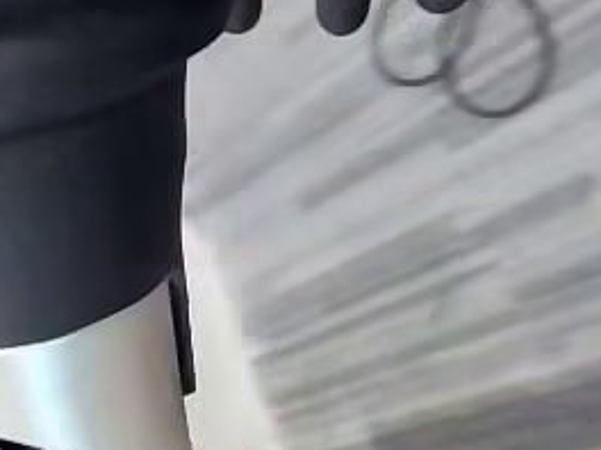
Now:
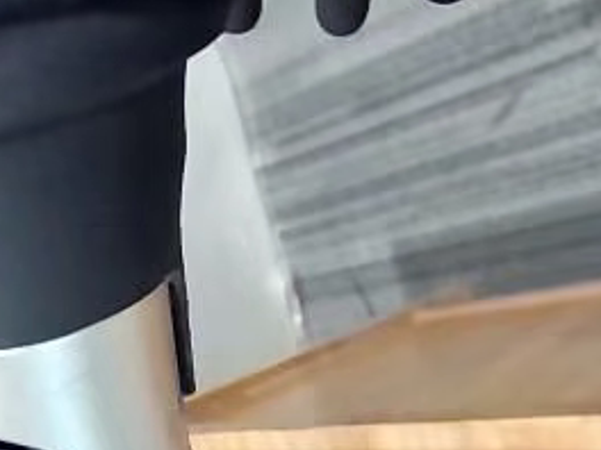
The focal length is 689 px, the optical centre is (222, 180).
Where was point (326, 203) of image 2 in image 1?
[311, 392]
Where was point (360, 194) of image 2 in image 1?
[337, 383]
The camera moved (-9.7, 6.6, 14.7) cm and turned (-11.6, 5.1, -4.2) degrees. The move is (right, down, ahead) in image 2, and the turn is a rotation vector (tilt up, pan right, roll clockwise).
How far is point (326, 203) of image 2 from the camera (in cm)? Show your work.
Match in image 1: (311, 392)
Lens distortion: small
Corrected for the turn = (311, 392) rotated by (11.6, -5.1, 4.2) degrees = (237, 249)
Disparity in x = 237 - 326 = -89 px
Pixels from centre = 237 - 222 = 15 px
Depth = (focal length · move right - pixels from centre · move ahead) / disparity = (689 · (-9.7) - 15 · 14.7) / (-89) = (-6683.3 - 220.5) / (-89) = -6903.8 / (-89) = 77.6 cm
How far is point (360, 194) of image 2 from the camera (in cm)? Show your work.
Match in image 1: (337, 383)
Lens distortion: small
Corrected for the turn = (337, 383) rotated by (11.6, -5.1, 4.2) degrees = (262, 242)
Disparity in x = 262 - 360 = -98 px
Pixels from centre = 262 - 222 = 40 px
Depth = (focal length · move right - pixels from centre · move ahead) / disparity = (689 · (-9.7) - 40 · 14.7) / (-98) = (-6683.3 - 588) / (-98) = -7271.3 / (-98) = 74.2 cm
